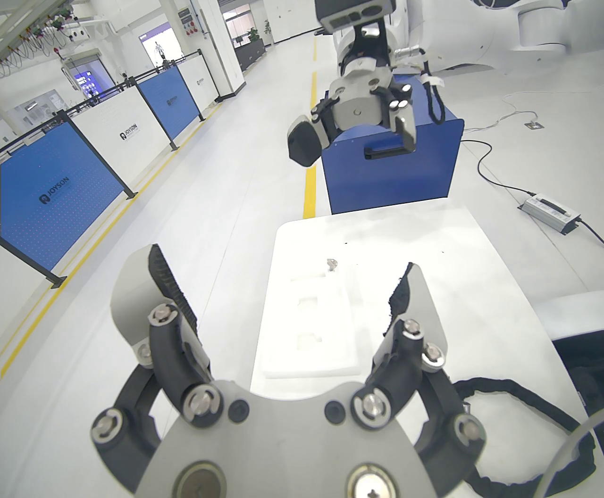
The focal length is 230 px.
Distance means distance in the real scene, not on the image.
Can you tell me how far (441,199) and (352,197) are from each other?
0.928 ft

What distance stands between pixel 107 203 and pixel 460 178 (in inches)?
144.75

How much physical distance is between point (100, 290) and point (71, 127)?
1.95 meters

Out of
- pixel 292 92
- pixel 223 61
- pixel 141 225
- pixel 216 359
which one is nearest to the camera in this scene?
pixel 216 359

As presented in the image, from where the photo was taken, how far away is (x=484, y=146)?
1.75 metres

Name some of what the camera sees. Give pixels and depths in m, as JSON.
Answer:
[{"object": "key", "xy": [333, 262], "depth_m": 0.612}, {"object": "blue cabinet", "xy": [393, 160], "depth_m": 0.691}, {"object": "foam tray", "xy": [305, 325], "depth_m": 0.513}]

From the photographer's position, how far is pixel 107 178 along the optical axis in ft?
8.96

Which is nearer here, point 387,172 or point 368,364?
point 368,364

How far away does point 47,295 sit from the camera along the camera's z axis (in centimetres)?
203.8

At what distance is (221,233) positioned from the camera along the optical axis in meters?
1.95

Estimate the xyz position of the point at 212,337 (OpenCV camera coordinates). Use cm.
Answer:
(-45.2, 49.5, 131.5)

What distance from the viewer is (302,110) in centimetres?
342.3

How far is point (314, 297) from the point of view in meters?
0.56

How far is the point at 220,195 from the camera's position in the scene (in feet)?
7.87

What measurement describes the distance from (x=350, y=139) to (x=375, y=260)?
370 millimetres

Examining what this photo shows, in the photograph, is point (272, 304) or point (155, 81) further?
point (155, 81)

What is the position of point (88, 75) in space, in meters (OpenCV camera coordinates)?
(-4.867, -4.314, 4.969)

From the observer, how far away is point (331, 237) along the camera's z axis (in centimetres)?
72.1
